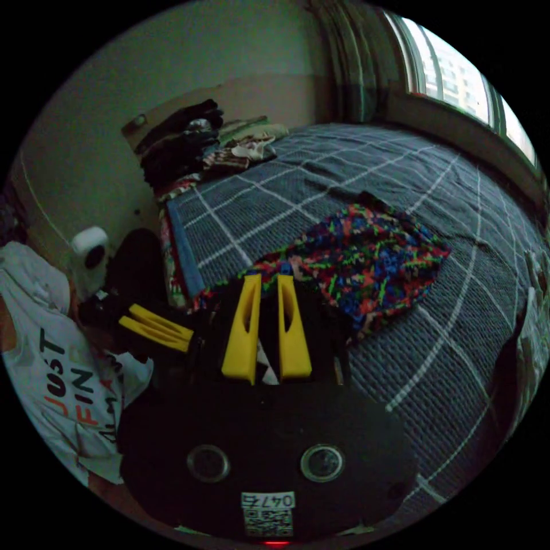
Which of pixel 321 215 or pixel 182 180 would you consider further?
pixel 182 180

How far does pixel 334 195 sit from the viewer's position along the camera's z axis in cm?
33.8

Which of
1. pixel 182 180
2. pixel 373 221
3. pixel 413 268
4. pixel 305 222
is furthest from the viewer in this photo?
pixel 182 180

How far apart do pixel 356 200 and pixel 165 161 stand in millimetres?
741

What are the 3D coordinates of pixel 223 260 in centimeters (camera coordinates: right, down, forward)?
(-10.0, -3.6, 29.3)

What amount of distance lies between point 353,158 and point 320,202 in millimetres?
322

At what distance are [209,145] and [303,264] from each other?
2.463 feet

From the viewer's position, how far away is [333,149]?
1.678ft

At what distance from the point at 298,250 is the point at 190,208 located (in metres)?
0.412

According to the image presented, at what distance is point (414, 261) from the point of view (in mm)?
198

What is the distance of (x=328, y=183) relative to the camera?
0.368 meters

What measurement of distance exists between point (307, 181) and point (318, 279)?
0.323 m

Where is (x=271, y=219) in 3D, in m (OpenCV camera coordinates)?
(-0.011, -0.129, 0.330)

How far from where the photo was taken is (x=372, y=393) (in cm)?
14.1

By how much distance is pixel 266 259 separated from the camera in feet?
0.831

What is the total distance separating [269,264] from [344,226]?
14.5 cm

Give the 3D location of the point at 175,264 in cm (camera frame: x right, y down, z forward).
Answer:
(-23.3, -3.6, 32.6)

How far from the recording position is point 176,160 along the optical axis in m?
0.486

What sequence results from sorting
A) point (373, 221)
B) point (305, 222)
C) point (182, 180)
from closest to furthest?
point (373, 221)
point (305, 222)
point (182, 180)

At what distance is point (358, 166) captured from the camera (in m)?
0.399

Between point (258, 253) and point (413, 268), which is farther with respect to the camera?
point (258, 253)

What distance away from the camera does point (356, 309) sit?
0.629 ft
